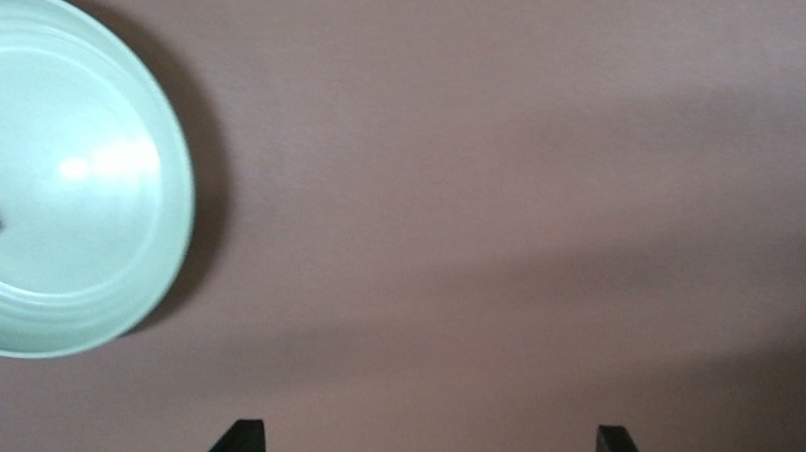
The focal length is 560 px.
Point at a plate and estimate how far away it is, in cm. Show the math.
Pixel: (96, 187)
Endpoints: (96, 21), (96, 345)
Apparent size = 345 - 21 = 324 px
Physical size ≈ 17.4 cm
Distance from the camera = focal length · physical size / apparent size = 560 · 17.4 / 324 = 30.1 cm
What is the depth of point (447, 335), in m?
0.337
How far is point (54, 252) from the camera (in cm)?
32.1
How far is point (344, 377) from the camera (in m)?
0.342
